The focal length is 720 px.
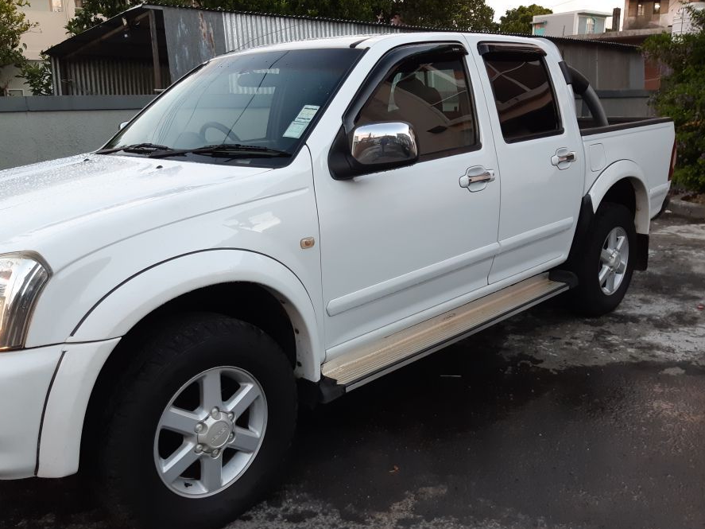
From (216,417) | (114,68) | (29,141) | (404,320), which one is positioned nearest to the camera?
(216,417)

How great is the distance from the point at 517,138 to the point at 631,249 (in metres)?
1.77

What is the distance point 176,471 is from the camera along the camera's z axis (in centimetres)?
254

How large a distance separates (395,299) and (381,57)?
3.62ft

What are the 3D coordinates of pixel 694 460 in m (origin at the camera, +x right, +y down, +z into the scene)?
(1.53, 0.88, 3.26)

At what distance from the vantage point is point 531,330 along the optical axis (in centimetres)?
501

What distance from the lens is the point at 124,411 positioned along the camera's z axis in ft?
7.60

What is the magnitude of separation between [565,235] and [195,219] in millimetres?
2656

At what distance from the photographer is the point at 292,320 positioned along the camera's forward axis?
2.90 metres

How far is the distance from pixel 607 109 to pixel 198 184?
44.3ft

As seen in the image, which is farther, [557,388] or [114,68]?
[114,68]

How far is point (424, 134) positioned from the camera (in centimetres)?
348

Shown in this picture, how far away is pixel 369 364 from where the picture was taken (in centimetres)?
314

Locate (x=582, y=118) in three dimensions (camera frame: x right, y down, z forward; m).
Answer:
(1.73, -1.09, 5.50)

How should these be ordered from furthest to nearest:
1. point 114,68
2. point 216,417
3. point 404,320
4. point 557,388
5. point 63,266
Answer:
point 114,68 > point 557,388 > point 404,320 > point 216,417 > point 63,266

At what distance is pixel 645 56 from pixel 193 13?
6.95 meters

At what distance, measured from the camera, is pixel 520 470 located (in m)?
3.18

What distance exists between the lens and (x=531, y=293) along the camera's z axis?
13.8 ft

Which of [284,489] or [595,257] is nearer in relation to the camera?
[284,489]

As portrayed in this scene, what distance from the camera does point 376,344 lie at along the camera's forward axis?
3309 mm

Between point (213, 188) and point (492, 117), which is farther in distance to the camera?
point (492, 117)

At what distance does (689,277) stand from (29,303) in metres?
5.68

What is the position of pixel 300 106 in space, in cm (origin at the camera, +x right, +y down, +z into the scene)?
(-23, -69, 318)
